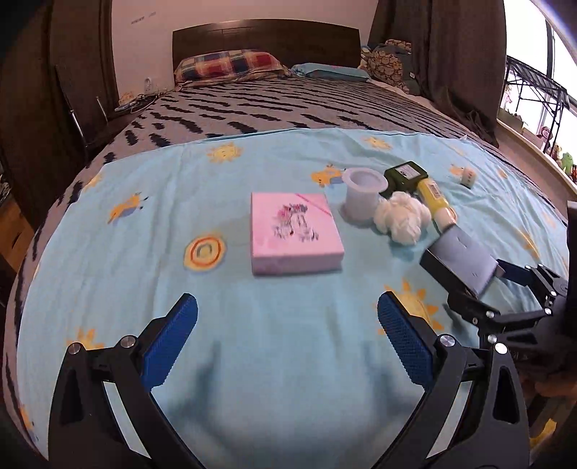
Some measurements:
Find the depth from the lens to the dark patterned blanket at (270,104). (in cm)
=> 61.1
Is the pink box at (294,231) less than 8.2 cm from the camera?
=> no
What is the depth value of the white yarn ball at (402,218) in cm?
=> 18.9
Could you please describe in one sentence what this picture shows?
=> Several small items lie on a light blue patterned sheet spread over a bed, with black robotic grippers in the foreground and at the right.
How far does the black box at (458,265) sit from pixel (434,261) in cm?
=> 2.6
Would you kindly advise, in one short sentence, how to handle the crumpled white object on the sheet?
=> Please grip it gently so that it isn't squashed.
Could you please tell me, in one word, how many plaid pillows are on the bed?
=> One
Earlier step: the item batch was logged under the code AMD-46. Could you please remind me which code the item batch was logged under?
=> The code AMD-46.
